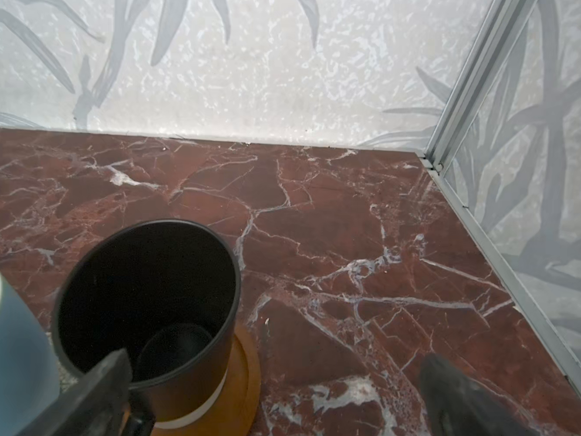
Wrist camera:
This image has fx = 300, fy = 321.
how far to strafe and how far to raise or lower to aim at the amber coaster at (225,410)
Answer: 28 millimetres to the left / 121 millimetres down.
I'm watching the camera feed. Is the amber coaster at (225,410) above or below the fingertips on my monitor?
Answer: Below.
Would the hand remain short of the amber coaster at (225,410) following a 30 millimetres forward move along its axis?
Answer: Yes.
